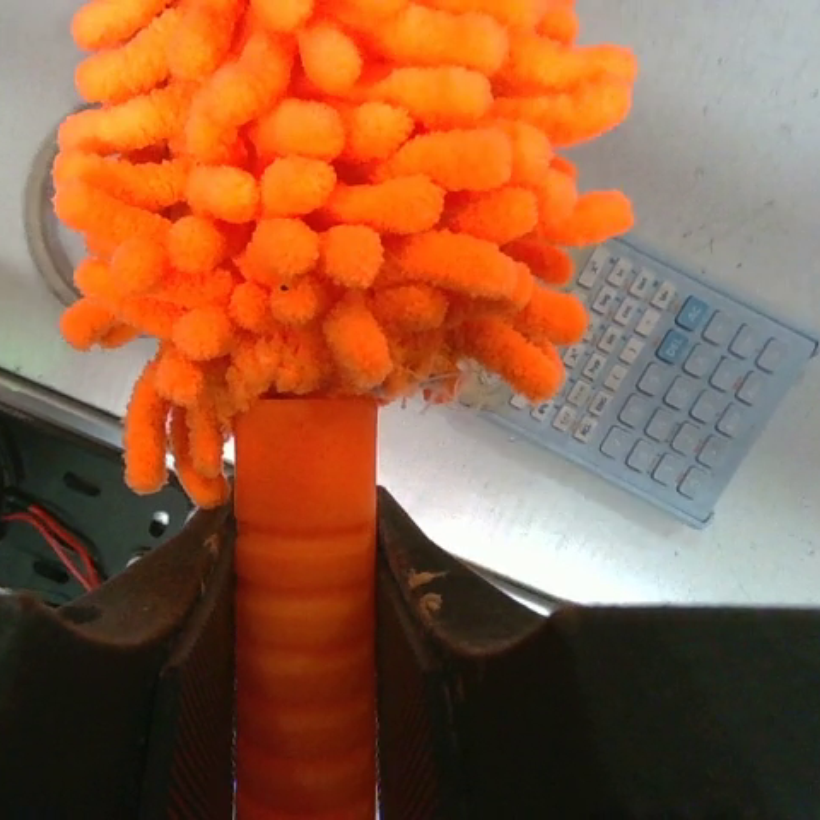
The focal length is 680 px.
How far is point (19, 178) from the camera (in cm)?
26.8
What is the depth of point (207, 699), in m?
0.09
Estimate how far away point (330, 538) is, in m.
0.11
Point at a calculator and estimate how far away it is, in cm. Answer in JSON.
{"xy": [682, 368], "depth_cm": 24.0}
